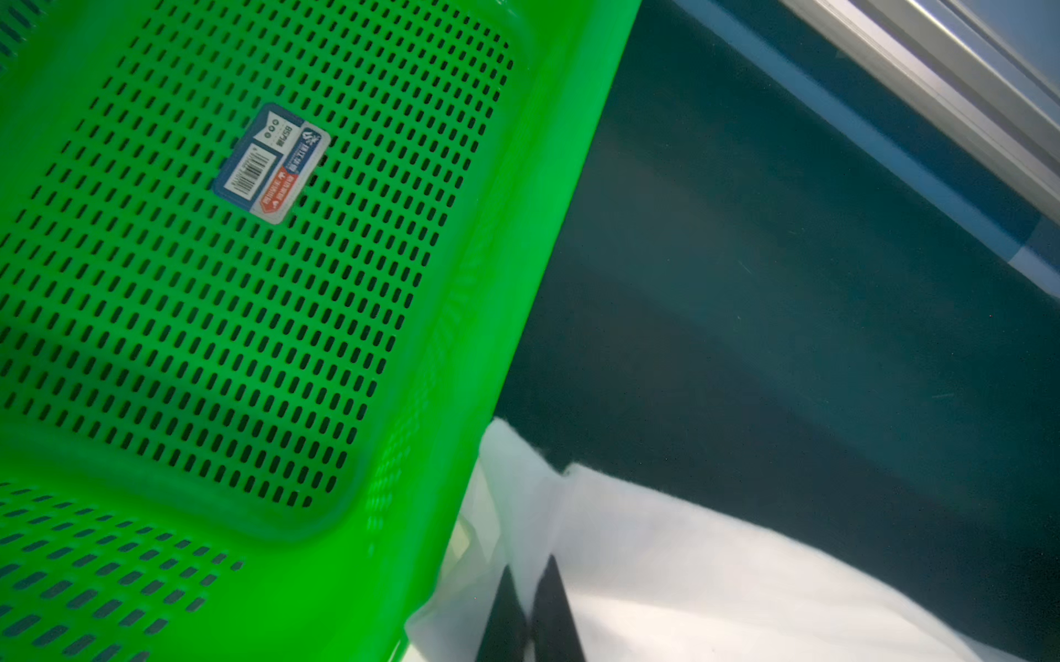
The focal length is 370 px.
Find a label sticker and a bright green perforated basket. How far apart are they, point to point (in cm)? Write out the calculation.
Label sticker: pixel (263, 177), depth ≈ 18.6 cm
Bright green perforated basket: pixel (252, 378), depth ≈ 17.8 cm
Gap in the image plane ≈ 9.4 cm
Depth gap = 18.6 − 17.8 = 0.8 cm
Straight-line distance = √(gap in the image plane² + depth gap²) = √(9.4² + 0.8²) = 9.4 cm
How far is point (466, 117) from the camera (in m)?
0.21
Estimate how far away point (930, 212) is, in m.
0.30
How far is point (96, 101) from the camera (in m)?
0.17
